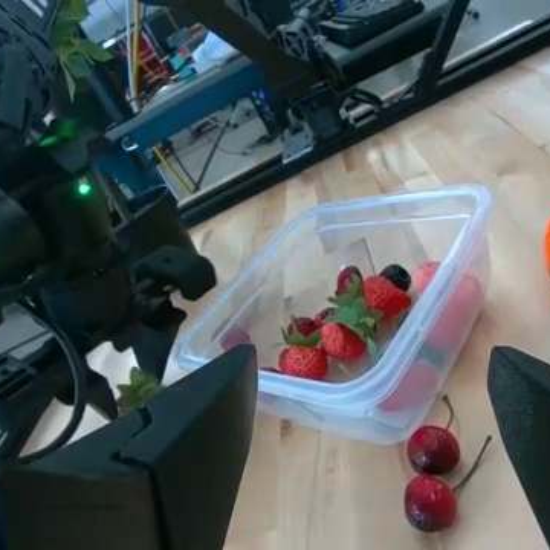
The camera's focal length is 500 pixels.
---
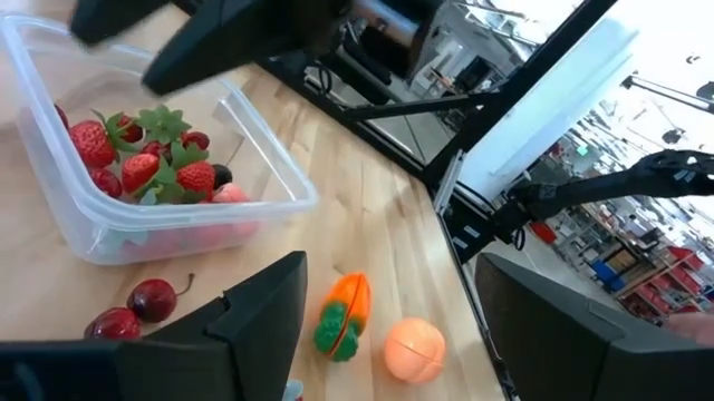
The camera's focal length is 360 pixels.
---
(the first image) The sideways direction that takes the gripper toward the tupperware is right.
